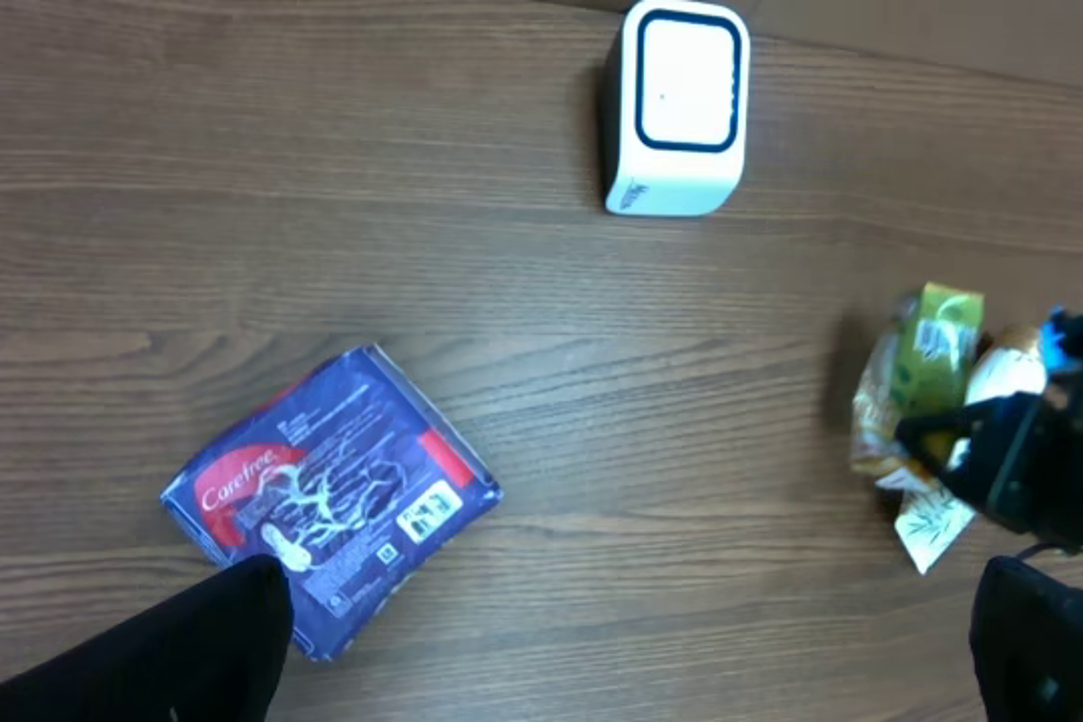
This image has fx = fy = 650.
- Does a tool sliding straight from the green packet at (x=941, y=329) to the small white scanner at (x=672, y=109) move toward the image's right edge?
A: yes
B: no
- B
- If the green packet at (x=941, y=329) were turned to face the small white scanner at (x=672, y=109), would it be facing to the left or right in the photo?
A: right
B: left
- B
